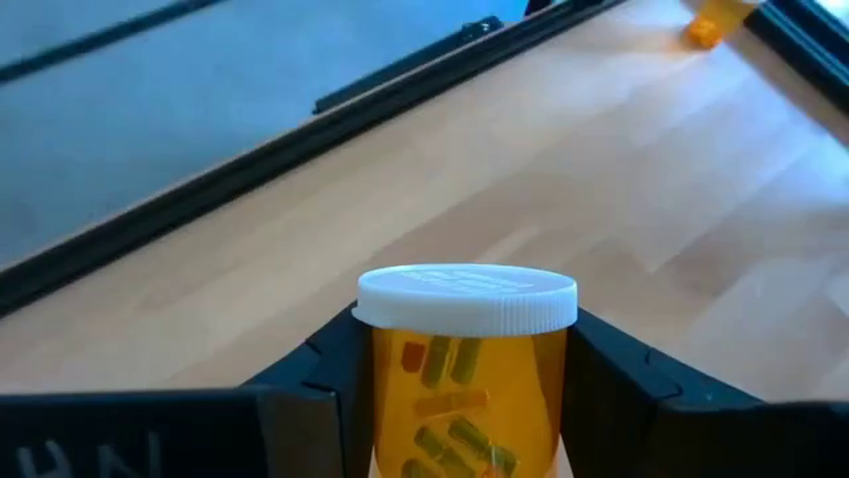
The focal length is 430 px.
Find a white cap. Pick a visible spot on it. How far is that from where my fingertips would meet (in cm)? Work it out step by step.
Where the fingertips would meet: pixel (467, 318), depth ≈ 11.0 cm
White cap: pixel (438, 299), depth ≈ 7.9 cm
Ahead = object depth − fingertip depth = 7.9 − 11.0 = -3.1 cm
Right of the fingertips ≈ -0.8 cm
Down from the fingertips ≈ -0.9 cm
Straight-line distance = √(ahead² + right² + down²) = √((-3.1)² + (-0.8)² + (-0.9)²) = 3.3 cm
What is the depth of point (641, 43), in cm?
51.5
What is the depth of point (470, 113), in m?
0.438
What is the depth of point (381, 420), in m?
0.084
